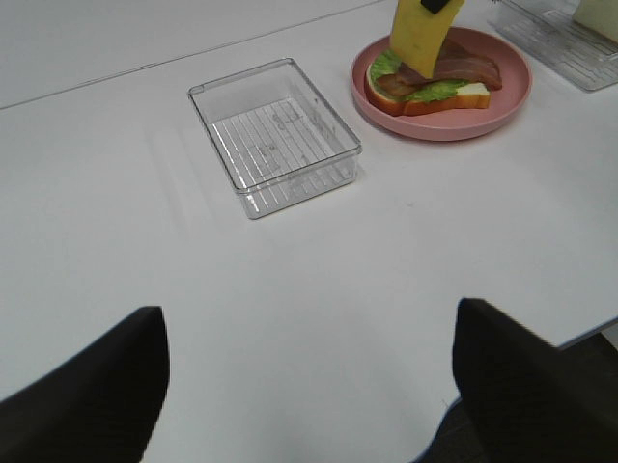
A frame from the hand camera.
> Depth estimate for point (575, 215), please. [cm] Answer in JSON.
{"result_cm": 45.2}
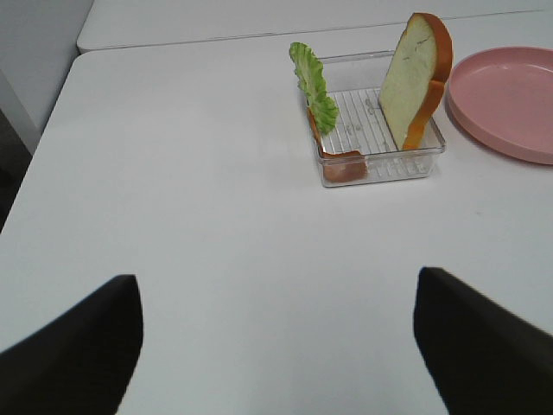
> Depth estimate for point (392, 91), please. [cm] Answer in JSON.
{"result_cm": 51.9}
